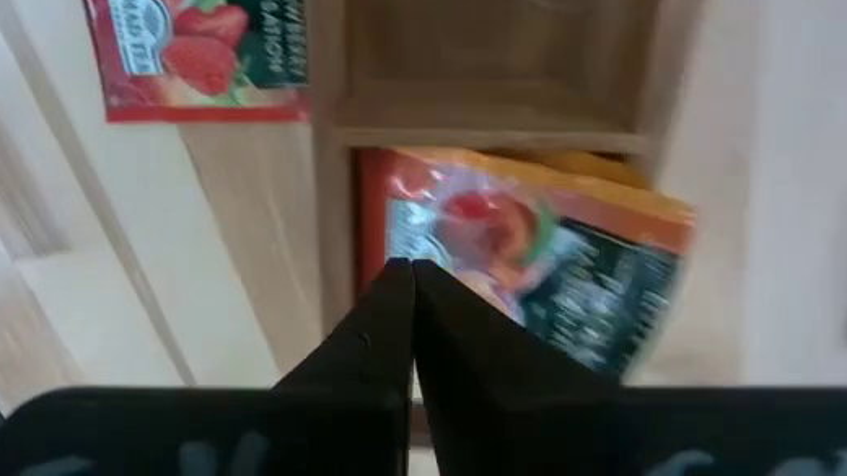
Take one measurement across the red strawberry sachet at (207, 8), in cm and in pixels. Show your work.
Physical size ≈ 6.4 cm
Endpoints: (87, 12), (303, 5)
Size in pixels = √((303 - 87)² + (12 - 5)²) = 216 px
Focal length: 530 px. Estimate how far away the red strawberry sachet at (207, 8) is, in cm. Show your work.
Depth = focal length × physical size / size in pixels = 530 × 6.4 / 216 = 15.7 cm
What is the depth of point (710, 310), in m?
0.185
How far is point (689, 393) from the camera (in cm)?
3.6
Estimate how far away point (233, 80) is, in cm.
16.0
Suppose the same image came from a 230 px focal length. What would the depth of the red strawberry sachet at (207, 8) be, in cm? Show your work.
Depth = focal length × physical size / size in pixels = 230 × 6.4 / 216 = 6.8 cm
